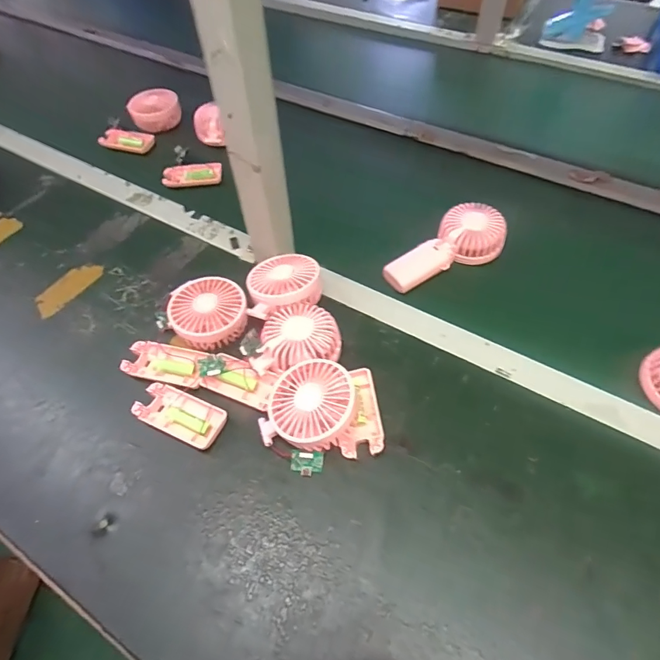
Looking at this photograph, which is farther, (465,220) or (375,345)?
(465,220)

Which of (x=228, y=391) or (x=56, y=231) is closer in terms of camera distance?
(x=228, y=391)

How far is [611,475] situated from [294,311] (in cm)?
36.0

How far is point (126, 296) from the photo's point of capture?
56.7 centimetres

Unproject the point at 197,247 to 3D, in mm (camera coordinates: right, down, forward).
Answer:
(-191, -119, 625)

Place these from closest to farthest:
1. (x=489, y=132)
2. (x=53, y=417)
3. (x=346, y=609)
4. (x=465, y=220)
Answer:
(x=346, y=609), (x=53, y=417), (x=465, y=220), (x=489, y=132)

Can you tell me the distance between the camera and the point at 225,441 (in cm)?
43.7

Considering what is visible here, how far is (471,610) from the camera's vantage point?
0.356m

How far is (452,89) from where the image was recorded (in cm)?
103.0

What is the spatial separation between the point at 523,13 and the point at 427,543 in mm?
1266

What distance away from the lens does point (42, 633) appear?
3.010 feet

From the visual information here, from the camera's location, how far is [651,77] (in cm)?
89.6

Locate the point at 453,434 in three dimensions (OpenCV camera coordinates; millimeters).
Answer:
(128, 108, 447)

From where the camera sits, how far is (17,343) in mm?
537

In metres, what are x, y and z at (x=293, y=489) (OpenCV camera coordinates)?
(-0.035, 0.154, 0.417)

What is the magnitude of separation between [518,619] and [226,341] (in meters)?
0.388

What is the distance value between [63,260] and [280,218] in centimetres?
33.4

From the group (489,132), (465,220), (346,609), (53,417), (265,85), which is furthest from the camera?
(489,132)

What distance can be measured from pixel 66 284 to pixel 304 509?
1.440 ft

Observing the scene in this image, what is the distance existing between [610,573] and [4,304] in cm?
74.6

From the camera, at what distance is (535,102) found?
1018 mm

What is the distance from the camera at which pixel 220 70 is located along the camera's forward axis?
15.22 inches

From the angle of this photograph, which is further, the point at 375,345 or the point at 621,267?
the point at 621,267
